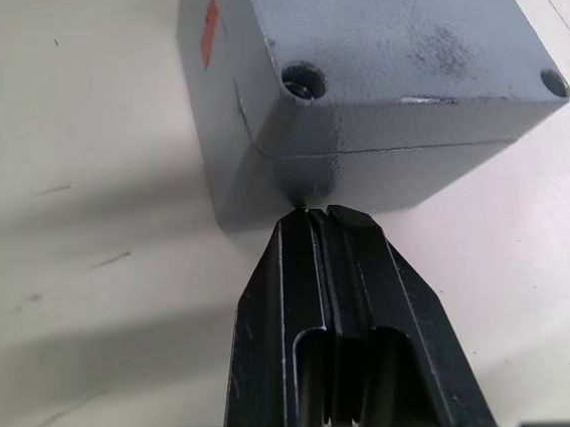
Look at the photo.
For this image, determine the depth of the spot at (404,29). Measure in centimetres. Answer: That's 7.5 centimetres.
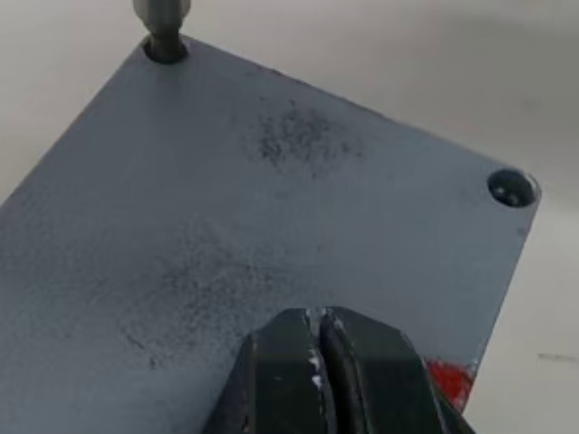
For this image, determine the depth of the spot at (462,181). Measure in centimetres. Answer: That's 12.6 centimetres.
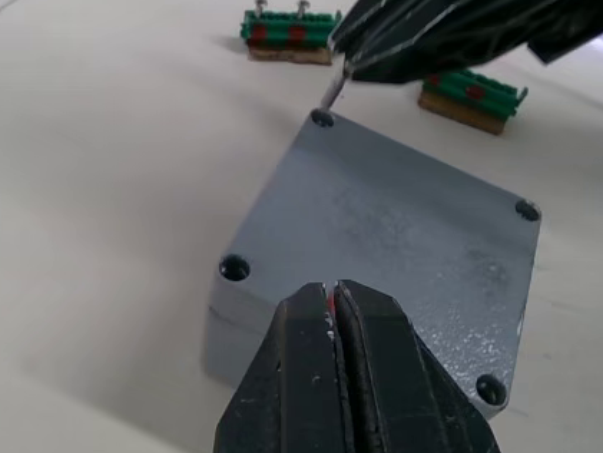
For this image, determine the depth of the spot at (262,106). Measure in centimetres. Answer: That's 25.6 centimetres.
